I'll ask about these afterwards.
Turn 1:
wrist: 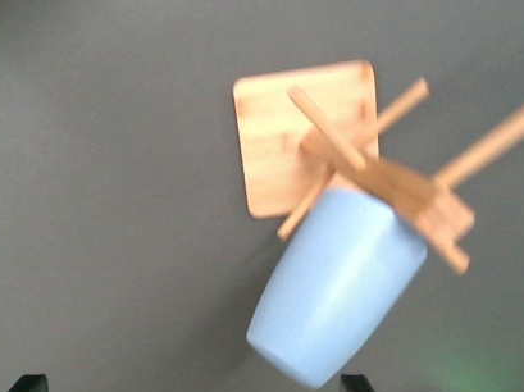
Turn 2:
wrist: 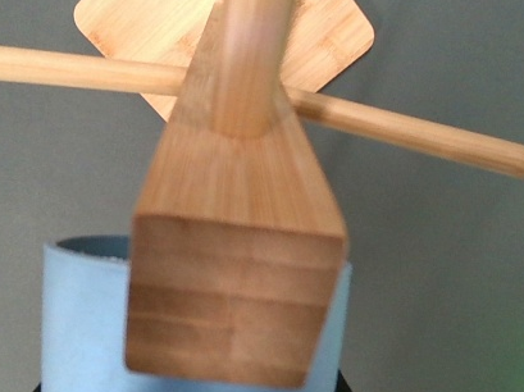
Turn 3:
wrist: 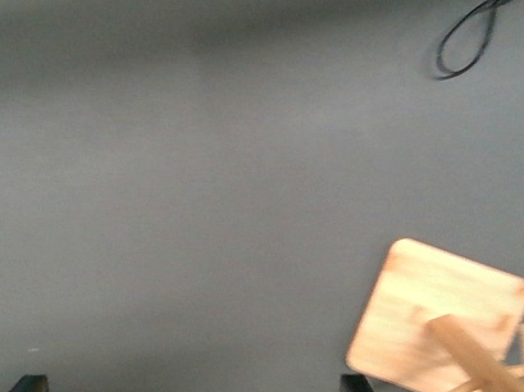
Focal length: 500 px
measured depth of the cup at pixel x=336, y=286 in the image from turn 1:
27.8 cm
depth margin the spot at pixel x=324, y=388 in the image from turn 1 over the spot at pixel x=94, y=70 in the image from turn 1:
12.6 cm
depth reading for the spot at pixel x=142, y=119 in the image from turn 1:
56.6 cm
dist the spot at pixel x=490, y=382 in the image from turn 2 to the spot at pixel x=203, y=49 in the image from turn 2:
50.5 cm
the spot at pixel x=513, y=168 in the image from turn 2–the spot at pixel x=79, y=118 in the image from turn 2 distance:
32.2 cm
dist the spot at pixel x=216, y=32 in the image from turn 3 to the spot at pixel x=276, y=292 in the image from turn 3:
30.0 cm
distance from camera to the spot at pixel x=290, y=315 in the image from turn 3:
57.6 cm
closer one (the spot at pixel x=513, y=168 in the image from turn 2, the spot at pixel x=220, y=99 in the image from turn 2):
the spot at pixel x=220, y=99 in the image from turn 2
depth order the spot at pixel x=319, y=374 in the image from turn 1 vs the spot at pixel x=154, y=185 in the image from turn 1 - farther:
the spot at pixel x=154, y=185 in the image from turn 1
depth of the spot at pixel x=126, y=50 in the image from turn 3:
55.1 cm
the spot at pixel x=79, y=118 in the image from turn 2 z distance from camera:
38.8 cm
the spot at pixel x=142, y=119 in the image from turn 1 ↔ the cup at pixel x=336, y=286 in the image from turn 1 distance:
36.6 cm
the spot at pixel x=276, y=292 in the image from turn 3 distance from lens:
57.3 cm
